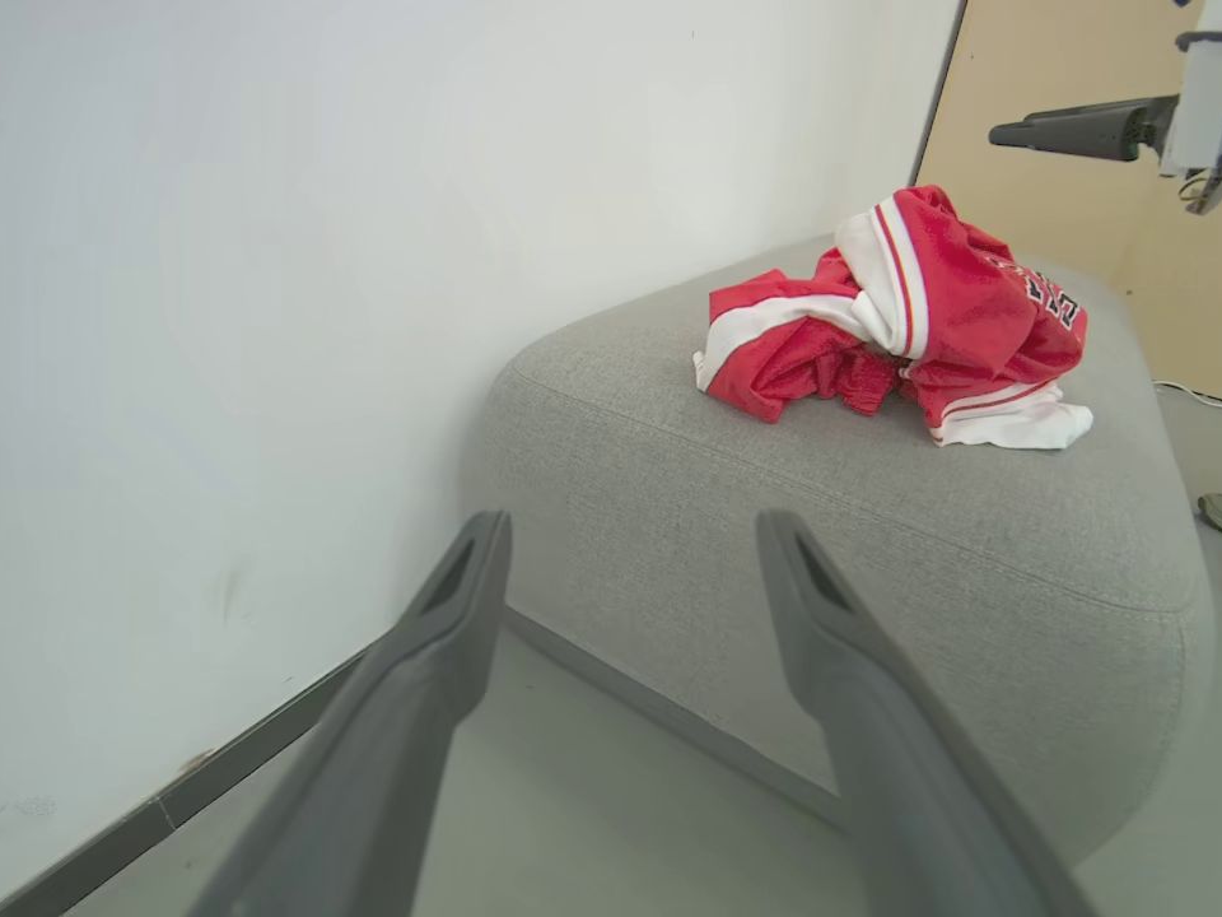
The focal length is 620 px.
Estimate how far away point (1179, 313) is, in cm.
158.2
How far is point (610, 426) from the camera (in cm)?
45.9
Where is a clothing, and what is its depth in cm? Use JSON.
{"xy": [922, 316], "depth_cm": 36.4}
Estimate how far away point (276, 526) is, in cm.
45.1
